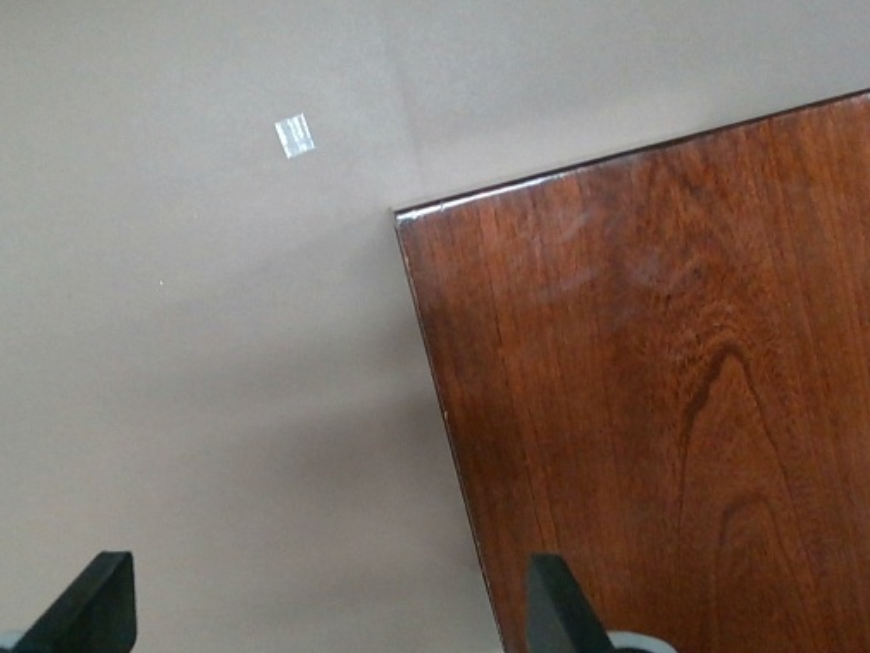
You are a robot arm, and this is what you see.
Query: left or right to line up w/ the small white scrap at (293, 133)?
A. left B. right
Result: A
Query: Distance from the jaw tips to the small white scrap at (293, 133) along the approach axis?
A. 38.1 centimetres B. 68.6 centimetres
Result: A
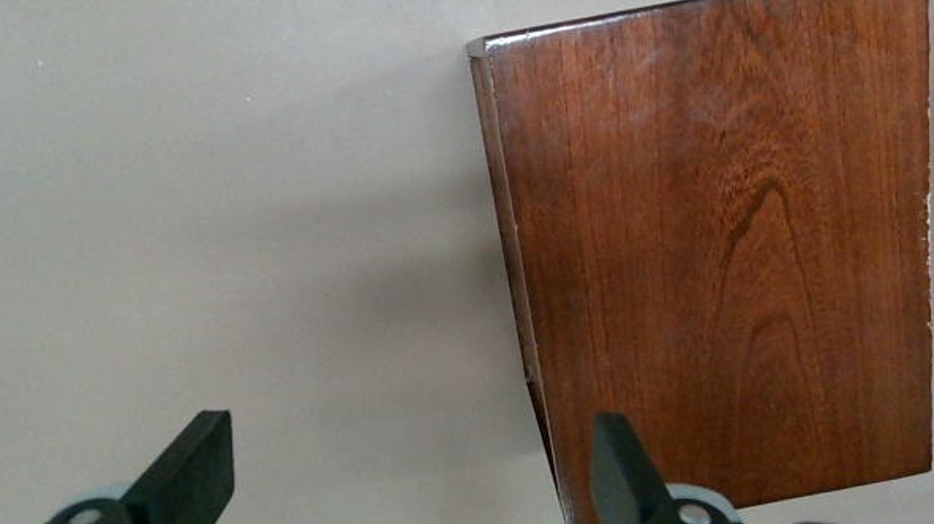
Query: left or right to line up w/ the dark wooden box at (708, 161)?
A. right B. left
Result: A
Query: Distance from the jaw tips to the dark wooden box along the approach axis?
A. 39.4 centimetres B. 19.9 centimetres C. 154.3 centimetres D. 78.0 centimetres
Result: B
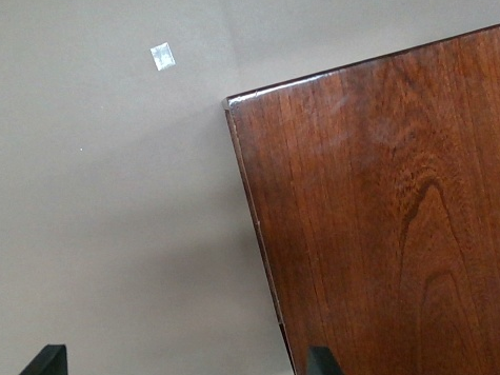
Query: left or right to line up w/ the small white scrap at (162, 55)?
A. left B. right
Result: A
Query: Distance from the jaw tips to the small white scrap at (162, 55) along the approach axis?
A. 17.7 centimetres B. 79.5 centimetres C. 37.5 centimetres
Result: C
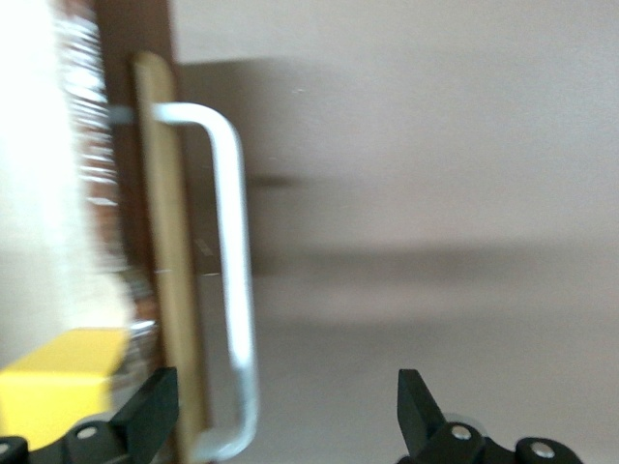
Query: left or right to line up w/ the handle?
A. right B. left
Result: B
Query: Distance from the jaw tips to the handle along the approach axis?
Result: 1.4 centimetres
